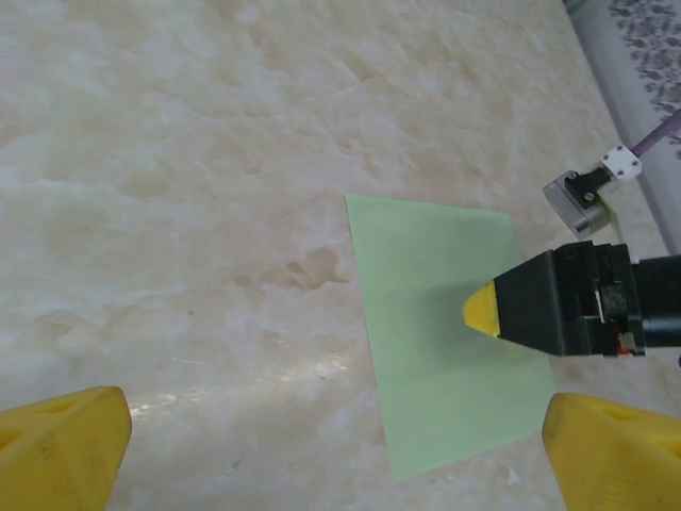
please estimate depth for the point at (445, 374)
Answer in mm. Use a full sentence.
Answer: In camera coordinates, the point at (445, 374) has a depth of 309 mm.
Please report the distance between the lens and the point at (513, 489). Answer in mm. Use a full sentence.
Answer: From the lens, the point at (513, 489) is about 308 mm away.
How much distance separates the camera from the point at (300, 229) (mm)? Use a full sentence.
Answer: The camera sees the point at (300, 229) at a depth of 282 mm.
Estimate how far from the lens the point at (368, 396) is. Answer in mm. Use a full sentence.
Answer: The point at (368, 396) is at a depth of 269 mm.
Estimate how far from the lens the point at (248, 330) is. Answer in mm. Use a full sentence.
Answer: From the viewpoint of this photo, the point at (248, 330) is 242 mm away.
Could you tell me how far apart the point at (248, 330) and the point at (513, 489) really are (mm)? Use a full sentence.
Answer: Measured in 3D, the distance from the point at (248, 330) to the point at (513, 489) is 234 mm.
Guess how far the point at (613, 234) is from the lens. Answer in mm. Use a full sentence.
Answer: In this image, the depth of the point at (613, 234) is roughly 526 mm.
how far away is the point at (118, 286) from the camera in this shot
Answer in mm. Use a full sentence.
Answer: The depth at the point at (118, 286) is 213 mm.
